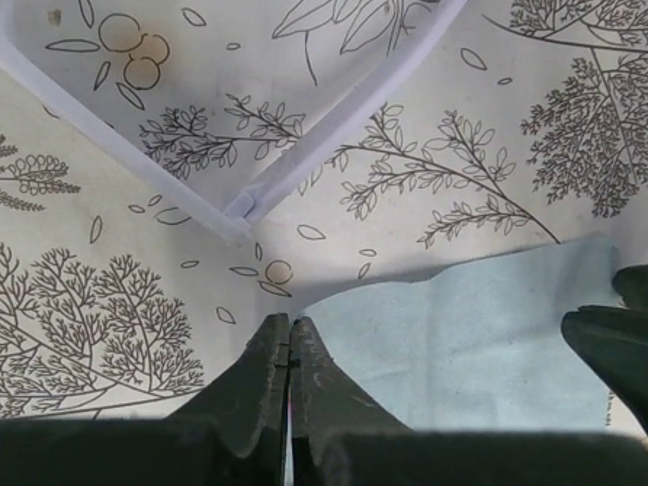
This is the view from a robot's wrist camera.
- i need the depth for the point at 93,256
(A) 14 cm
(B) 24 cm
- (A)
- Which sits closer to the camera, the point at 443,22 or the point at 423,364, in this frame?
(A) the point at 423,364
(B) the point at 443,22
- (B)
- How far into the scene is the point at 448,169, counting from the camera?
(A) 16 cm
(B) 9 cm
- (A)
